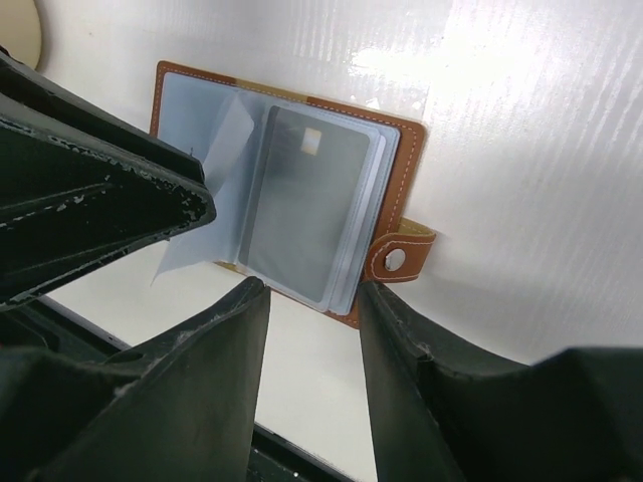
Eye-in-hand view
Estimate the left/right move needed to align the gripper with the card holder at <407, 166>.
Estimate: 3.9 cm right.
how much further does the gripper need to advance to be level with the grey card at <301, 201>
5.7 cm from the fingertips.
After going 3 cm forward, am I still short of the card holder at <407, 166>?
Yes.
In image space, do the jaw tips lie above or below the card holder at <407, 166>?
The jaw tips appear below the card holder at <407, 166> in the image.
